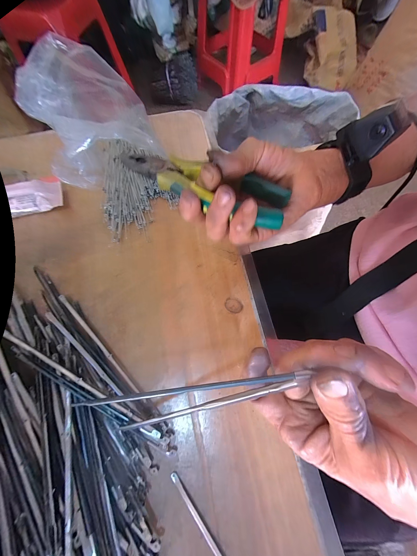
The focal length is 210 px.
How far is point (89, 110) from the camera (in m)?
0.22
